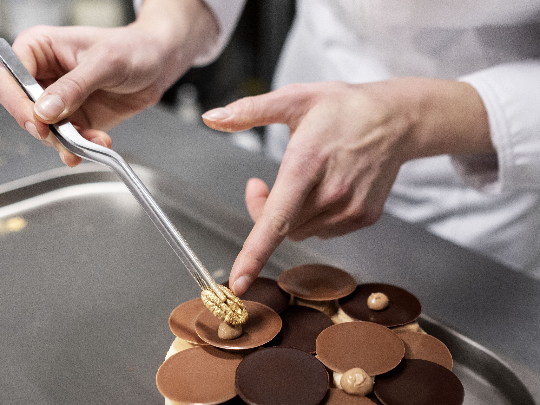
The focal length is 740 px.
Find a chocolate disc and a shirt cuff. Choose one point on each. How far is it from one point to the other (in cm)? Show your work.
Chocolate disc: at (281, 380), depth: about 37.0 cm
Shirt cuff: at (526, 129), depth: about 48.0 cm
Gap across the image: about 20.6 cm
Depth gap = 48.0 - 37.0 = 11.0 cm
Distance = sqrt(gap across the image^2 + depth gap^2) = sqrt(20.6^2 + 11.0^2) = 23.4 cm
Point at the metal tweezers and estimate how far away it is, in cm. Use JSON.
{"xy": [109, 162], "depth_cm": 42.1}
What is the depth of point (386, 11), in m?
0.537
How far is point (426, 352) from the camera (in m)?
0.402
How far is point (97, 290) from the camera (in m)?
0.486
